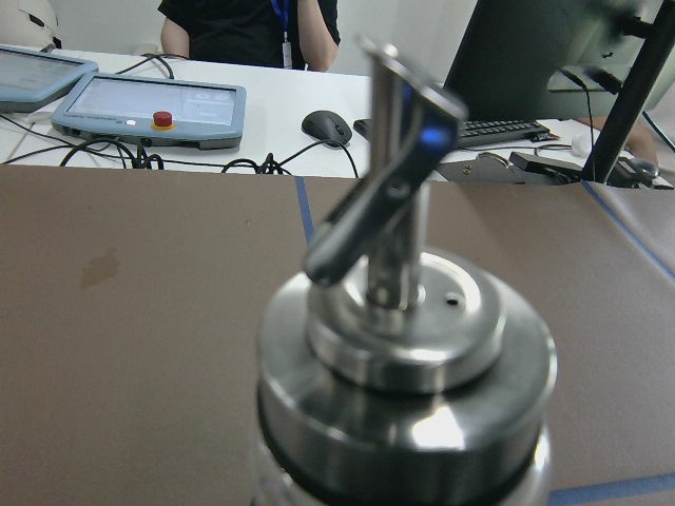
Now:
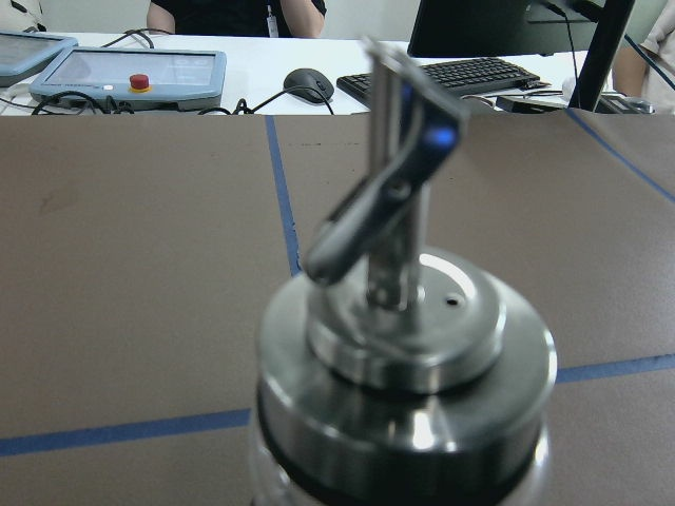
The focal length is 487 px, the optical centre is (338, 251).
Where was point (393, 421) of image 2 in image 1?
moved
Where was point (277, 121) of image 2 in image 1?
[308, 182]
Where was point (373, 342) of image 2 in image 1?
moved
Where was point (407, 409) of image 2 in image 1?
moved
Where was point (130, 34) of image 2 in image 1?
[149, 58]
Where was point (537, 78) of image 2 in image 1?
[547, 131]
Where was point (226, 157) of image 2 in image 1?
[260, 224]
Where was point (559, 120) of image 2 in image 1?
[576, 195]
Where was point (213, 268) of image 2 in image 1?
[255, 355]
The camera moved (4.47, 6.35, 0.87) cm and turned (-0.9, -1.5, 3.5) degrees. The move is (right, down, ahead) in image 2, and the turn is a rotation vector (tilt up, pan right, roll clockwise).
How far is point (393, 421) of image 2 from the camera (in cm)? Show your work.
Match in image 1: it moved, so can't triangulate
Depth by eye ≈ 13.6 cm
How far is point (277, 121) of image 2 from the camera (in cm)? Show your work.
Match in image 1: (308, 182)
Lens distortion: small
Without the rotation = (308, 182) rotated by (0.9, 1.5, -3.5) degrees = (316, 176)
Shift in y = 176 − 121 = 55 px
Pixels from centre = 176 − 251 = -75 px
Depth = (focal length × move down − pixels from centre × move ahead) ÷ shift = (487 × 6.35 − (-75) × 0.87) ÷ 55 = (3092.45 − (-65.25)) ÷ 55 = 3157.7 ÷ 55 = 57.4 cm
